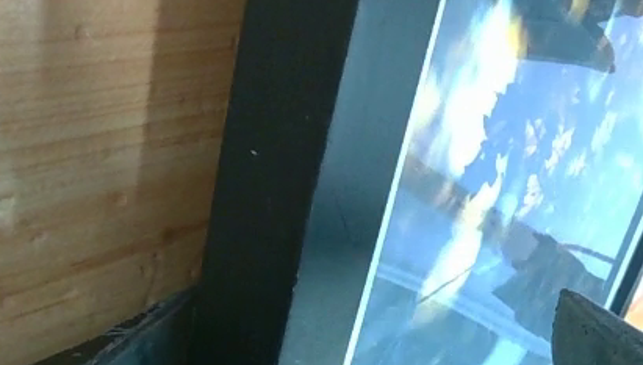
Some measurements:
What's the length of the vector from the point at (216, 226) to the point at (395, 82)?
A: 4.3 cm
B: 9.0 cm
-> A
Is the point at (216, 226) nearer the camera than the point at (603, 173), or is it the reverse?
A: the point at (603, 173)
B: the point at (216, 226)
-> B
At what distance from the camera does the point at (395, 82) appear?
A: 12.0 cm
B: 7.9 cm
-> A
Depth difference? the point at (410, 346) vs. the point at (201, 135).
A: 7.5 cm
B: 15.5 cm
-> A
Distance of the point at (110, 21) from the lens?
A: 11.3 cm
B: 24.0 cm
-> A
